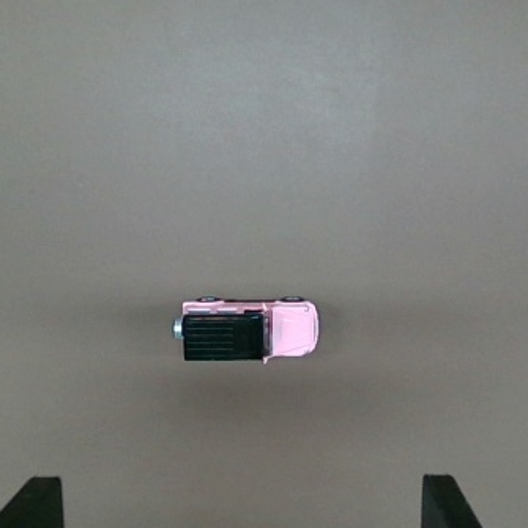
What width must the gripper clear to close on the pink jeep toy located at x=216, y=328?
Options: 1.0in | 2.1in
2.1in
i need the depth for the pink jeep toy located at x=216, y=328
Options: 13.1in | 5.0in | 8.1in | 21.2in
21.2in
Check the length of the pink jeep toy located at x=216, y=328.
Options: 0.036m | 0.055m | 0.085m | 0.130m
0.130m
